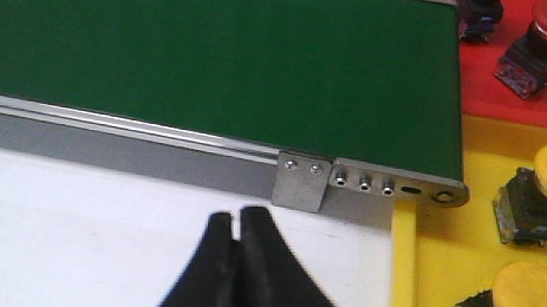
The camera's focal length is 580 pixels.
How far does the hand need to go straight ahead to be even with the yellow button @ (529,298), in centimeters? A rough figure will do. Approx. 15 centimeters
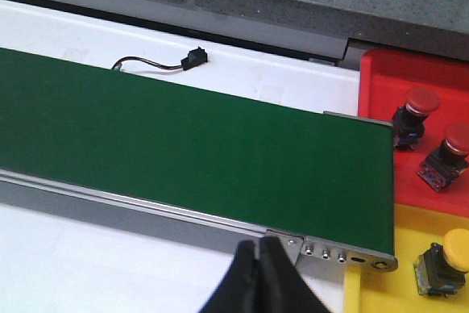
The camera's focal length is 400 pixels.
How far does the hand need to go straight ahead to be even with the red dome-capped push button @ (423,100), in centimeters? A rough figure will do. Approx. 34 centimeters
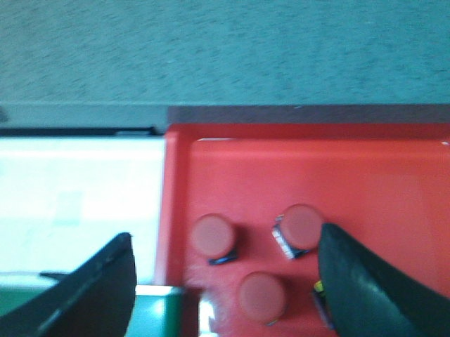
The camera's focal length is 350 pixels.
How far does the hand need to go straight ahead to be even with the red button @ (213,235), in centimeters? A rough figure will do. Approx. 15 centimeters
